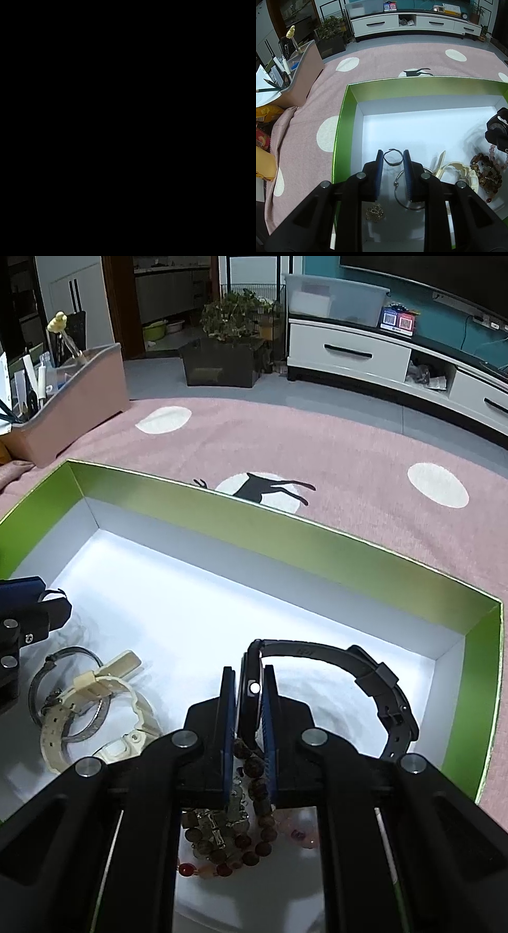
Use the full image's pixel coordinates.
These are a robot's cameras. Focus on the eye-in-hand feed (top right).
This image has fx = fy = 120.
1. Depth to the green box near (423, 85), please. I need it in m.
I'd estimate 0.135 metres.
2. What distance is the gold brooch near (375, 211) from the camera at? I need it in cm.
Maybe 11.7 centimetres.
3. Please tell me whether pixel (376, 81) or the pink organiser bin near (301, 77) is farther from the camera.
It would be the pink organiser bin near (301, 77).
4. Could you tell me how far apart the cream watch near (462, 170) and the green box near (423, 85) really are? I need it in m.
About 0.117 metres apart.
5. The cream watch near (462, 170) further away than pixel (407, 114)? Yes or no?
No.
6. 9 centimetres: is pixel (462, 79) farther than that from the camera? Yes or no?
Yes.
